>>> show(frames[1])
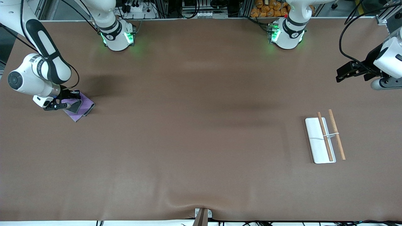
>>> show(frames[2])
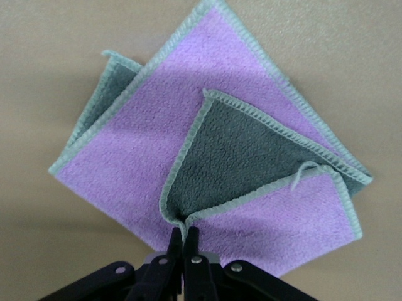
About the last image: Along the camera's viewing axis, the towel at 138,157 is 0.153 m out.
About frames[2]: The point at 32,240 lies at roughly 0.190 m from the camera.
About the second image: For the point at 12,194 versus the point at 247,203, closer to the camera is the point at 247,203.
